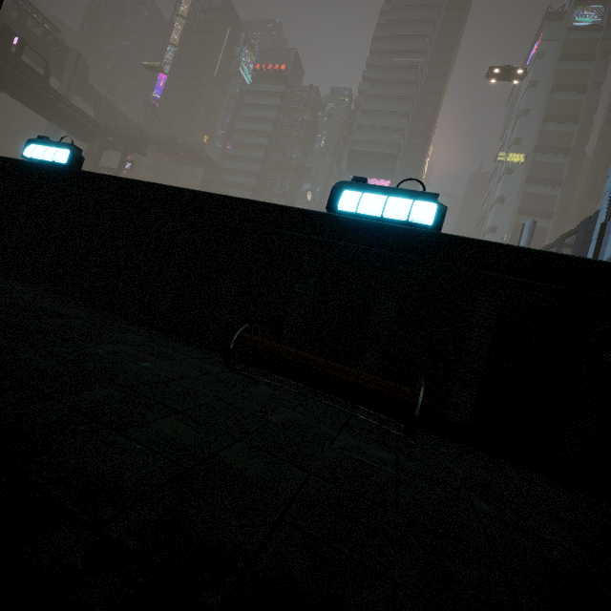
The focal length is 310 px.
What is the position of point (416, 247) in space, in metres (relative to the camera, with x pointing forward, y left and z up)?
(3.30, -1.20, 0.62)

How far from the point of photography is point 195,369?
2742 mm

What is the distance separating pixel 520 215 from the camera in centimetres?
5531

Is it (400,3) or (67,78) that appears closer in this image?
(67,78)

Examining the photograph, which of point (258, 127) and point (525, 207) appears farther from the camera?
point (258, 127)

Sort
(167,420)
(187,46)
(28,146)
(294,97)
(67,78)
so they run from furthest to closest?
(187,46) > (294,97) > (67,78) > (28,146) > (167,420)

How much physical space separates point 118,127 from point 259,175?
87.5ft

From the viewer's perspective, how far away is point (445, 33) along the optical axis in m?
60.6

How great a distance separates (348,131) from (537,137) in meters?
35.1

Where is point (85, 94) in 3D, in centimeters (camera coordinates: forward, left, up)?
(5719, 4119, 3958)

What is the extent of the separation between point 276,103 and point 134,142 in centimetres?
3101

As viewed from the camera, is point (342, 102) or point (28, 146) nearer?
point (28, 146)

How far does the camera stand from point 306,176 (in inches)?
2586

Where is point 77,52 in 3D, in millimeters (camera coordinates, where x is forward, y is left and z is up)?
(51938, 38710, 42930)

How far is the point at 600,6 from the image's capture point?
55.4 meters

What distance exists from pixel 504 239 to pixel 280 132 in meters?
50.7

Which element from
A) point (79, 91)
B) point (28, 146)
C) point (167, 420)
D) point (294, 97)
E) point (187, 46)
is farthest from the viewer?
point (187, 46)

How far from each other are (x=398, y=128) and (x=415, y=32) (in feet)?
60.7

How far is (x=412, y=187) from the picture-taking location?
6406 centimetres

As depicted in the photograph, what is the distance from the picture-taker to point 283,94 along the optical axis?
6538cm

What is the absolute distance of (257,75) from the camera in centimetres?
6712

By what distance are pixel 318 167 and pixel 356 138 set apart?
9.74 meters

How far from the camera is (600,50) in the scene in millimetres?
57219
